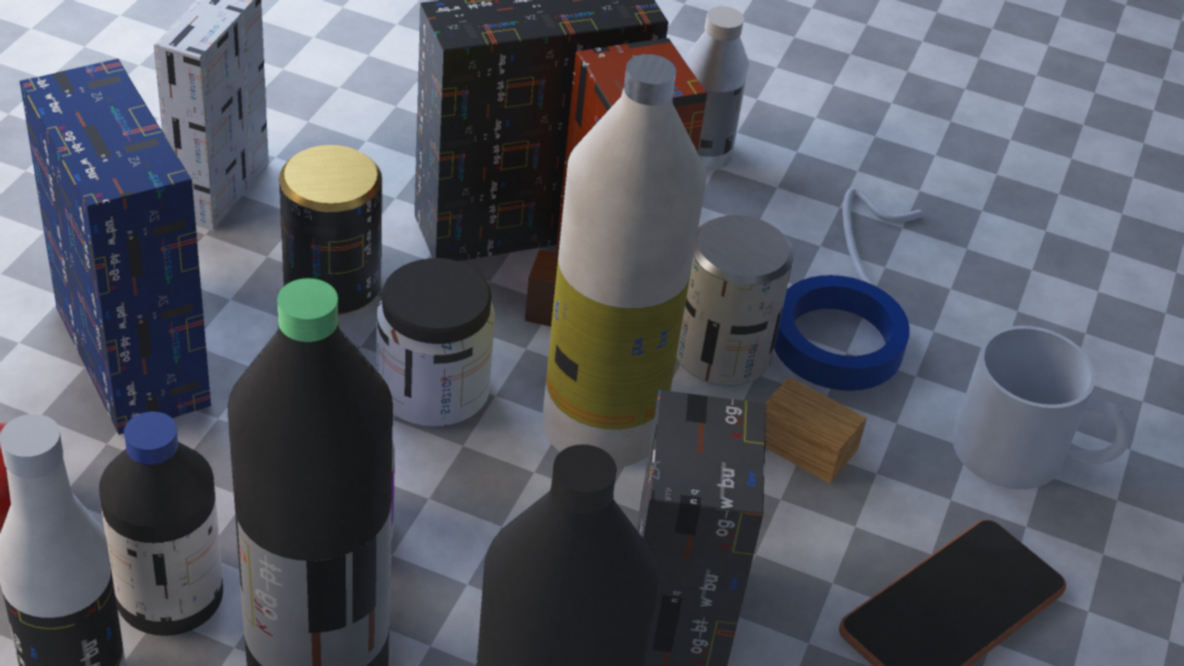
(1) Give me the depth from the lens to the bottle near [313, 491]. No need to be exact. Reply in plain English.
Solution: Approximately 94 centimetres.
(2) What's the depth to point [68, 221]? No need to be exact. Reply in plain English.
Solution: Around 117 centimetres.
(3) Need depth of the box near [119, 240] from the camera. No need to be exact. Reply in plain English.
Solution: 113 centimetres, roughly.
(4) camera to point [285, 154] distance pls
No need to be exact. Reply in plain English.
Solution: Looks like 148 centimetres.
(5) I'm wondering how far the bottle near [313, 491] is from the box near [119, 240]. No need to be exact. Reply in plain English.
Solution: The distance is about 28 centimetres.
